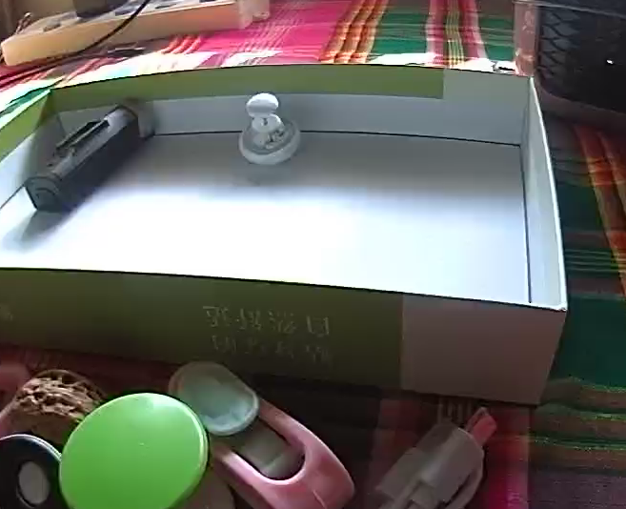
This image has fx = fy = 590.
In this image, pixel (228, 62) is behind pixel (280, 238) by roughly 16 centimetres.
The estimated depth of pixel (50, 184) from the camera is 24 centimetres.
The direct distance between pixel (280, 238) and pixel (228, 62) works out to 20 centimetres.
